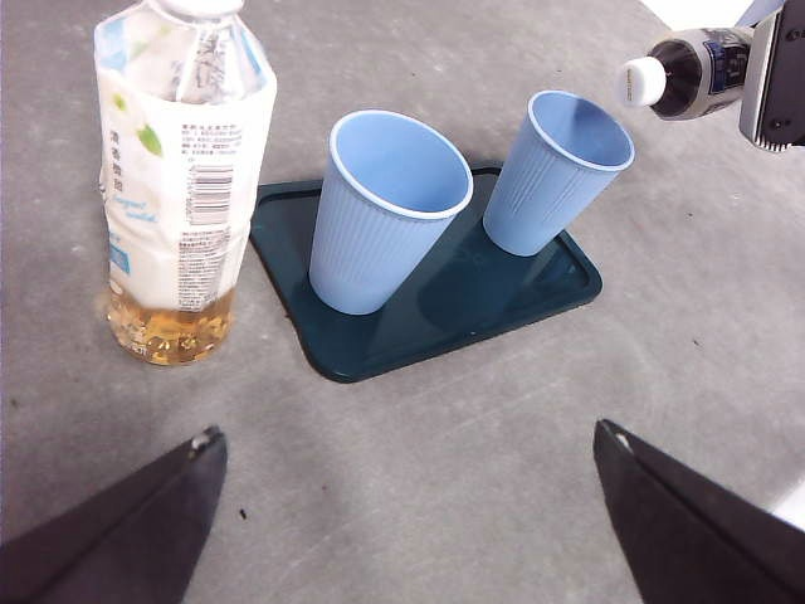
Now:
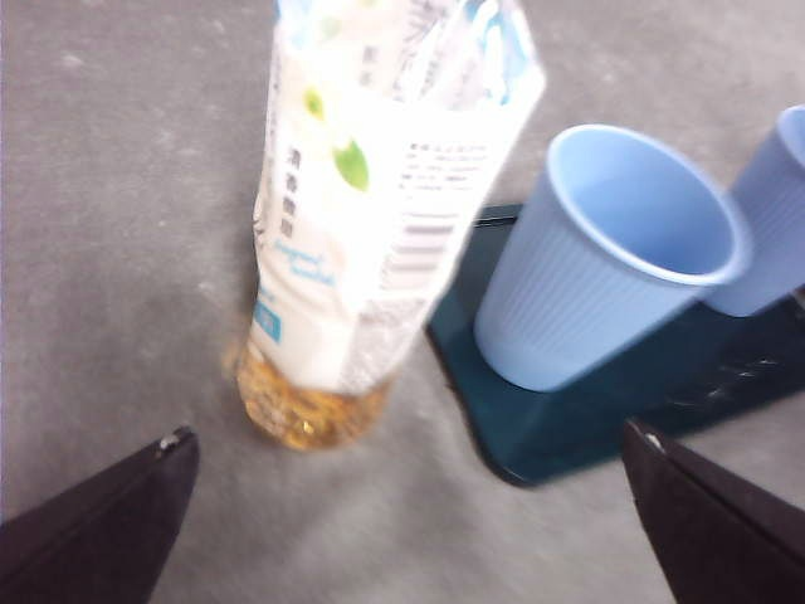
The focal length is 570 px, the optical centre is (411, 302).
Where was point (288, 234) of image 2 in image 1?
[120, 189]
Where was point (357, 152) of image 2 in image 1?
[151, 132]
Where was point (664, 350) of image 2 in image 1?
[463, 282]
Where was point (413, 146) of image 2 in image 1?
[184, 126]
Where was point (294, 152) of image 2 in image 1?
[114, 133]
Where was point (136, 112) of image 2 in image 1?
[9, 108]
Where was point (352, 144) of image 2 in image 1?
[147, 126]
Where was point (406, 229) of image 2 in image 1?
[196, 180]
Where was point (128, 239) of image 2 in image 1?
[9, 214]
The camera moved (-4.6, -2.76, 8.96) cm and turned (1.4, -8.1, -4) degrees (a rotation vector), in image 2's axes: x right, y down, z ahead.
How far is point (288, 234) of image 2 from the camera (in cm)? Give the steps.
Same point in image 1: (120, 189)
Lens distortion: small
Corrected for the turn = (120, 189) rotated by (-1.4, 8.1, 4) degrees = (224, 193)
Parallax in x = 224 - 288 = -64 px
Pixels from centre = 224 - 411 = -187 px
Depth = (focal length * move right - pixels from centre * move ahead) / parallax = (570 * (-4.6) - (-187) * 8.96) / (-64) = (-2622 - (-1675.52)) / (-64) = -946.48 / (-64) = 14.8 cm
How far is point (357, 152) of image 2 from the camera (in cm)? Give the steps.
Same point in image 1: (151, 132)
Lens distortion: small
Corrected for the turn = (151, 132) rotated by (-1.4, 8.1, 4) degrees = (255, 141)
Parallax in x = 255 - 357 = -102 px
Pixels from centre = 255 - 411 = -156 px
Depth = (focal length * move right - pixels from centre * move ahead) / parallax = (570 * (-4.6) - (-156) * 8.96) / (-102) = (-2622 - (-1397.76)) / (-102) = -1224.24 / (-102) = 12.0 cm
